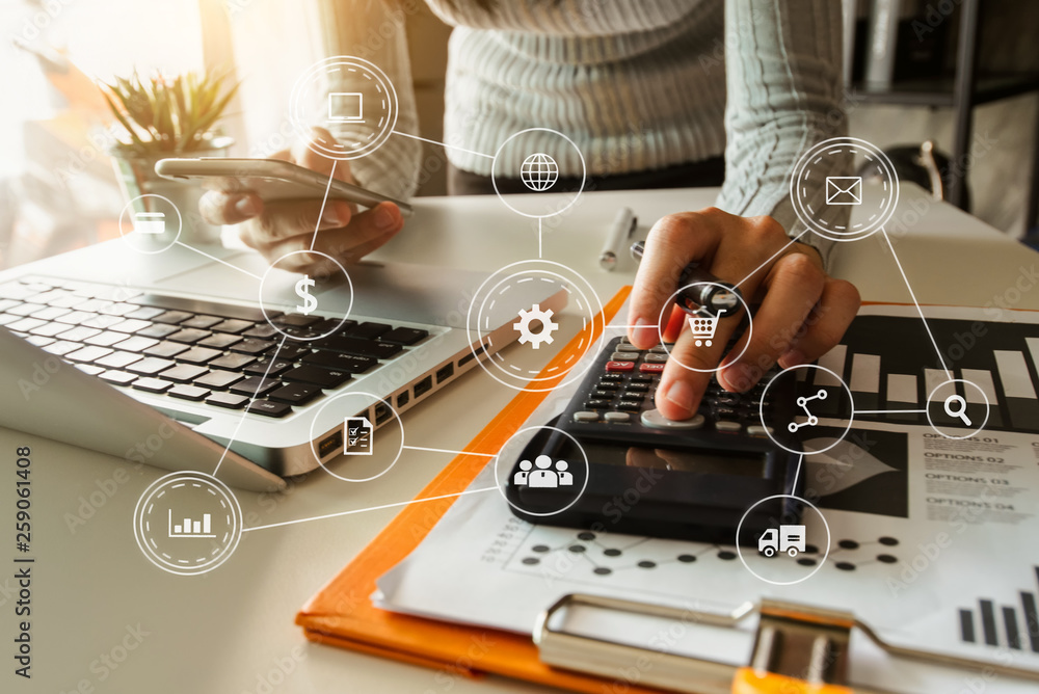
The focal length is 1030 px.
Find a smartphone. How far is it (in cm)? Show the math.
Position in the image: (269, 180)
Edge pixels: (157, 163), (410, 207)
Size in the image = sqrt((410 - 157)^2 + (207 - 163)^2) = 257 px
Physical size ≈ 11.9 cm
Depth = focal length * physical size / size in the image = 1030 * 11.9 / 257 = 47.7 cm
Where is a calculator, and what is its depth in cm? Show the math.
Position in the image: (659, 458)
Edge pixels: (520, 454), (798, 460)
Size in the image = sqrt((798 - 520)^2 + (460 - 454)^2) = 278 px
Physical size ≈ 9.4 cm
Depth = focal length * physical size / size in the image = 1030 * 9.4 / 278 = 34.8 cm
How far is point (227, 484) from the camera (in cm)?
38.1
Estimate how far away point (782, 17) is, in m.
0.558
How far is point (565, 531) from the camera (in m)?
0.333
